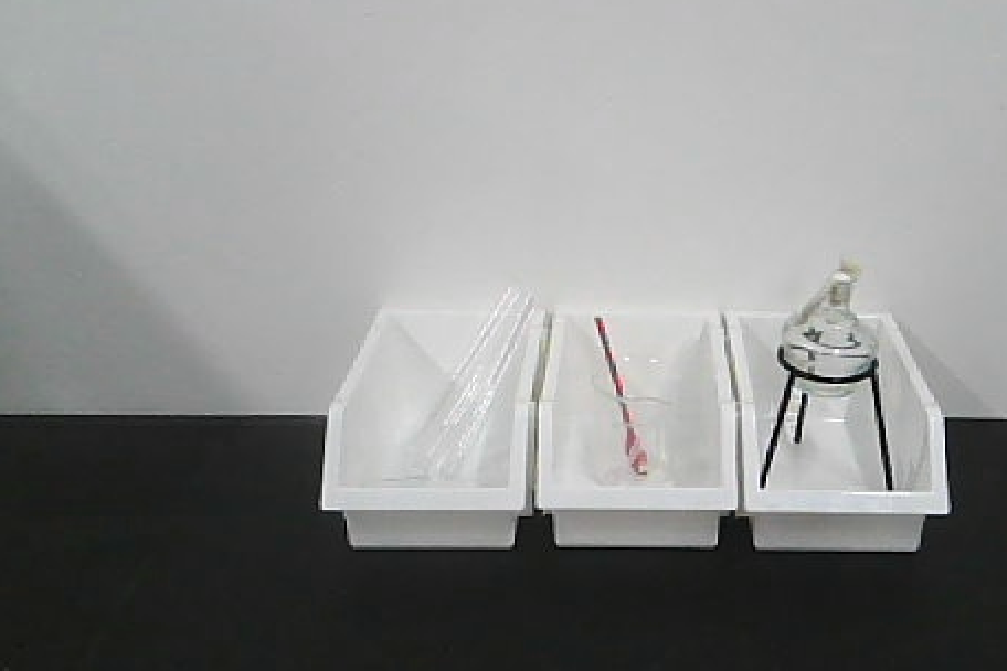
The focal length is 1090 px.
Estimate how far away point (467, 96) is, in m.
0.928
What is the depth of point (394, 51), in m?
0.913
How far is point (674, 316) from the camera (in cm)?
100.8
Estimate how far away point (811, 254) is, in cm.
98.5
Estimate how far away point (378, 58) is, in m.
0.914
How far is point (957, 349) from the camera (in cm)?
102.5
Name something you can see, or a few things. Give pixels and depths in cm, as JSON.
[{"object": "clear glass tubes", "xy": [478, 391], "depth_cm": 99.5}, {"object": "red striped stirring rod", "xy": [639, 458], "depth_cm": 96.3}, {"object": "small beaker in bin", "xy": [612, 462], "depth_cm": 97.1}, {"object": "round glass flask", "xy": [829, 349], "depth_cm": 91.5}]
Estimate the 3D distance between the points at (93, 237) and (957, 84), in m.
0.780
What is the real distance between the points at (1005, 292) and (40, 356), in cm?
90.8
